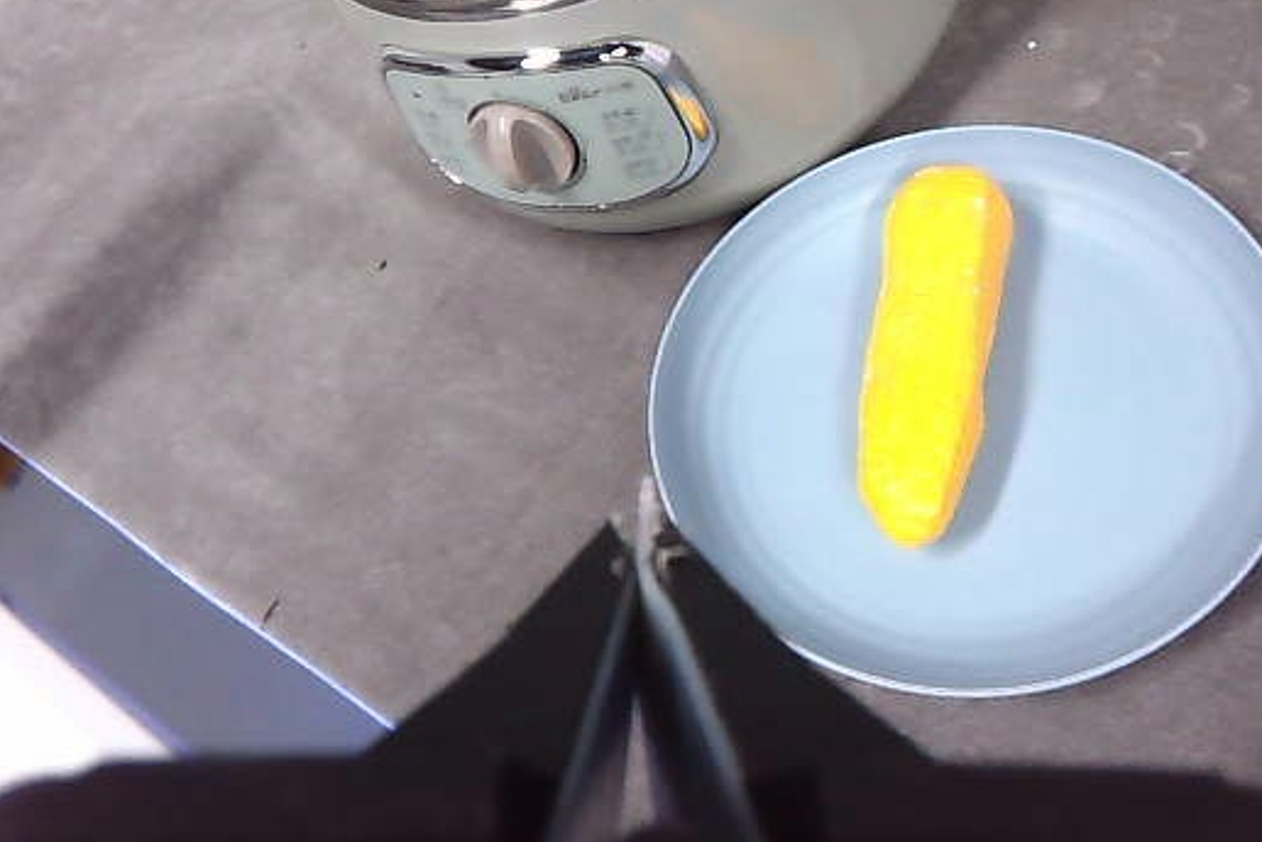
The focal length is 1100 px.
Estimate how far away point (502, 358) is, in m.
0.45
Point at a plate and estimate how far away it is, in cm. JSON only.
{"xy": [1158, 483], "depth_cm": 33.0}
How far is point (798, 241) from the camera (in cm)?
40.9
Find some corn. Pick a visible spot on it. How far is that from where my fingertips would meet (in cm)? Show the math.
Where the fingertips would meet: pixel (640, 544), depth ≈ 13.4 cm
Corn: pixel (930, 351), depth ≈ 34.0 cm
Ahead = object depth - fingertip depth = 34.0 - 13.4 = 20.6 cm
Right of the fingertips ≈ 8.9 cm
Down from the fingertips ≈ -2.0 cm
Straight-line distance = sqrt(ahead^2 + right^2 + down^2) = sqrt(20.6^2 + 8.9^2 + (-2.0)^2) = 22.5 cm
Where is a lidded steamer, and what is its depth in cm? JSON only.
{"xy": [818, 18], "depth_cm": 36.4}
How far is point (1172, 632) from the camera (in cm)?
30.0
